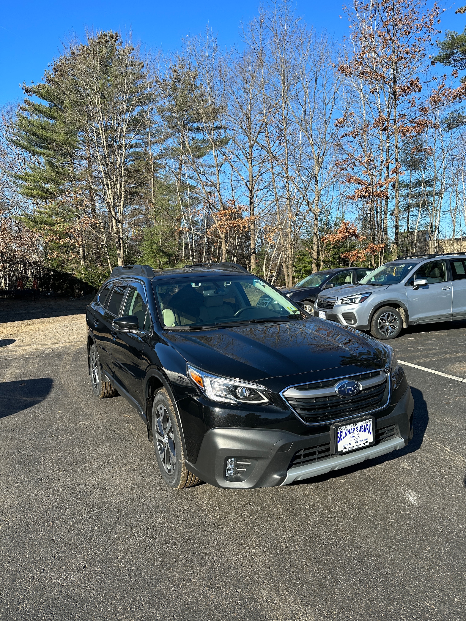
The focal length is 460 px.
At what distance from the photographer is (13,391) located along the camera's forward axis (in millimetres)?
6945

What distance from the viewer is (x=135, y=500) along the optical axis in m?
3.48

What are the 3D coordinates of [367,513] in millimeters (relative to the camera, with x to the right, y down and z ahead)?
(922, 1392, 3150)

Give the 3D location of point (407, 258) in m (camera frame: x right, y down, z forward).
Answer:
(4.27, -1.29, 11.30)

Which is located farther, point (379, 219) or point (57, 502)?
point (379, 219)

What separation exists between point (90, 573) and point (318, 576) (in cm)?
130

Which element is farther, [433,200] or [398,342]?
[433,200]

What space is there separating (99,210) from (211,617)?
98.6ft

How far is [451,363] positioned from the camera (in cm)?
740

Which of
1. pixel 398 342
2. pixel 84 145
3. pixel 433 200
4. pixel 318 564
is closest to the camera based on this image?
pixel 318 564

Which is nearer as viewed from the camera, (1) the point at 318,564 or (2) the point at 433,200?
(1) the point at 318,564

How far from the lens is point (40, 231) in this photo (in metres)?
28.1

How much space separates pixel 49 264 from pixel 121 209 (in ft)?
20.3

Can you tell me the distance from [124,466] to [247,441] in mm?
1654

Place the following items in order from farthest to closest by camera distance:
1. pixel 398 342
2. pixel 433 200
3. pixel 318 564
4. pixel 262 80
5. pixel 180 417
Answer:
pixel 433 200 > pixel 262 80 > pixel 398 342 > pixel 180 417 > pixel 318 564

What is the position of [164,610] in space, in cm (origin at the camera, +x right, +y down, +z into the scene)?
(-35, 154, 236)

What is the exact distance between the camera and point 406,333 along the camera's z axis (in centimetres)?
1086

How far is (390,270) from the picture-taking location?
35.8 ft

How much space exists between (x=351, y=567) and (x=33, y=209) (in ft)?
109

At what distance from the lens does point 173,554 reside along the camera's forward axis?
2807mm

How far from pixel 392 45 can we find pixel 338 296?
48.7 ft

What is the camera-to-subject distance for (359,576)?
253 cm

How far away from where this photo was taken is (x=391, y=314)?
10016 millimetres
